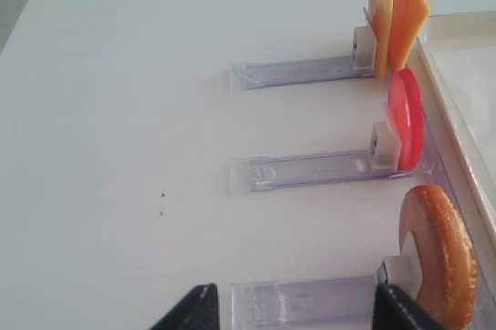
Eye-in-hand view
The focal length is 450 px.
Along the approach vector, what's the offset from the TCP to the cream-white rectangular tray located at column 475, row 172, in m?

0.268 m.

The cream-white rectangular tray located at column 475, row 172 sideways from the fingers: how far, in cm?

Right: 16.1 cm.

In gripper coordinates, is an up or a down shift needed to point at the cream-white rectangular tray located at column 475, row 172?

Down.

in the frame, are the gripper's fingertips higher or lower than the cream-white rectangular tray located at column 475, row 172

Lower.

